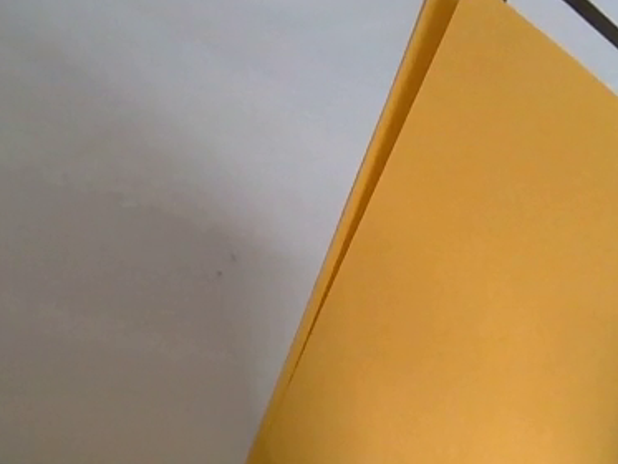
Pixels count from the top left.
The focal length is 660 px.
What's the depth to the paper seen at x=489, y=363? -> 4.8 in from the camera.
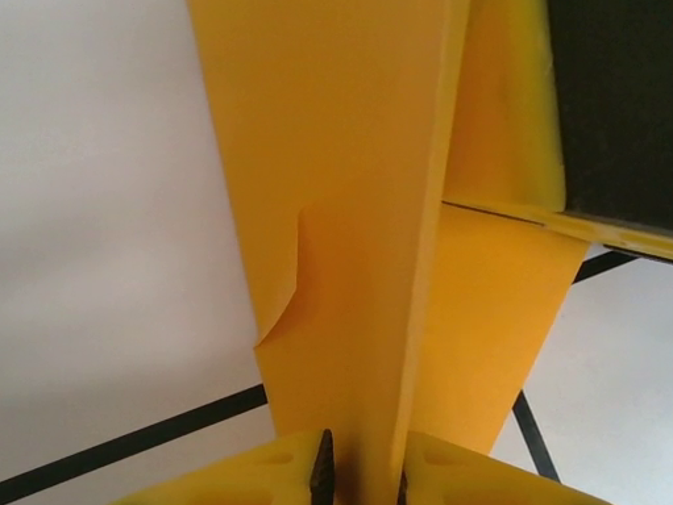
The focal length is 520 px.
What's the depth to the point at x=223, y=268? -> 4.2 in from the camera.
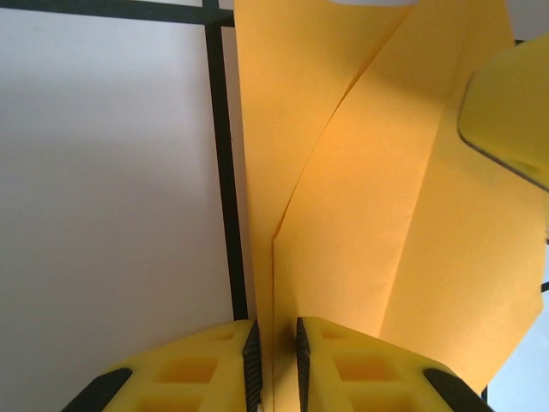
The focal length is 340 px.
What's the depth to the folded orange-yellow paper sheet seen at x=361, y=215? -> 3.9 in from the camera.
